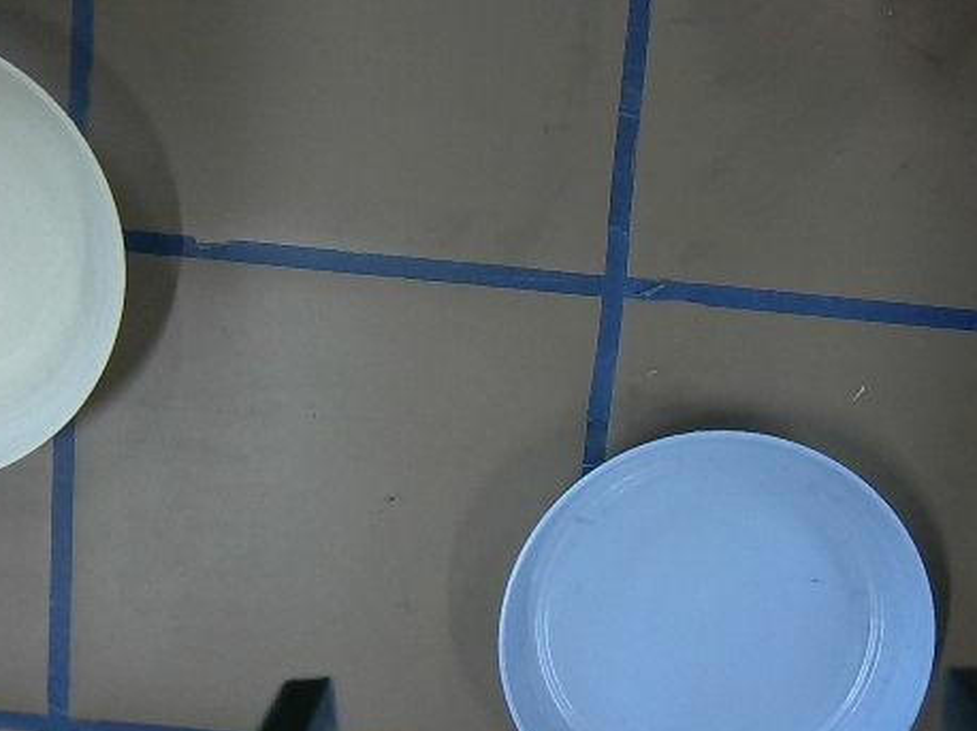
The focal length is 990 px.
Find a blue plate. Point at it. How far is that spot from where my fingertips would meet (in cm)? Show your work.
Where the fingertips would meet: pixel (634, 702), depth ≈ 16.0 cm
Blue plate: pixel (717, 625), depth ≈ 47.5 cm
Forward = object depth − fingertip depth = 47.5 − 16.0 = 31.5 cm
Right of the fingertips ≈ 6.2 cm
Down from the fingertips ≈ 8.1 cm
Straight-line distance = √(forward² + right² + down²) = √(31.5² + 6.2² + 8.1²) = 33.1 cm
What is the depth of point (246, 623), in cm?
47.6
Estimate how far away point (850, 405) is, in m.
0.464
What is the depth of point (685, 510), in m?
0.466
